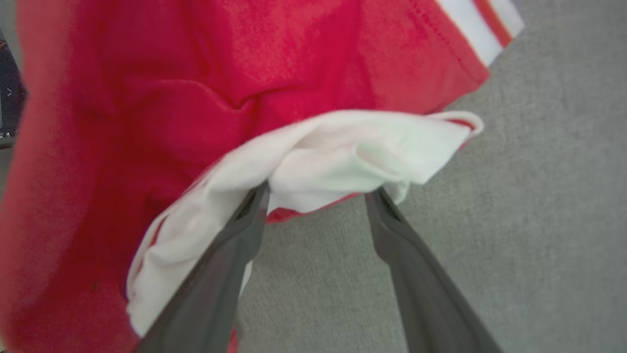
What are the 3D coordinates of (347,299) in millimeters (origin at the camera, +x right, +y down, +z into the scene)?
(20, 73, 139)

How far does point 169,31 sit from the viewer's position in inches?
4.05

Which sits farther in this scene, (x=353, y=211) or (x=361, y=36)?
(x=353, y=211)

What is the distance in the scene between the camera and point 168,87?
109 mm

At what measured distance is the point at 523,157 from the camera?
11.5cm

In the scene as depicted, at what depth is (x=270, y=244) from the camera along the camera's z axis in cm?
13.3

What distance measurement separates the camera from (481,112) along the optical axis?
10.9 centimetres

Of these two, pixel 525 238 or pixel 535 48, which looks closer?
pixel 535 48

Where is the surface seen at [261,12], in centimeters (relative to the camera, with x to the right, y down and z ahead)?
(-2.2, -6.8, 9.9)

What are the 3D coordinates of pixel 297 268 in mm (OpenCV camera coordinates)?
(-9, 54, 135)

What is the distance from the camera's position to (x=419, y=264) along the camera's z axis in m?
0.068

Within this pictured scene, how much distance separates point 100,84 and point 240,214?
0.315 ft

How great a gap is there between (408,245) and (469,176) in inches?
2.69

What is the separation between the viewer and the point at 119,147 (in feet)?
0.383

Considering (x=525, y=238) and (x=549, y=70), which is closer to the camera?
(x=549, y=70)

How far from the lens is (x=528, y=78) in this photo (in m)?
0.106

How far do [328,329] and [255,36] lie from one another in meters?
0.165

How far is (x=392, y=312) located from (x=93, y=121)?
0.190 metres

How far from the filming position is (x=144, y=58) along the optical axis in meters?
0.106

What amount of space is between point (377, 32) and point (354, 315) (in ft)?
0.492
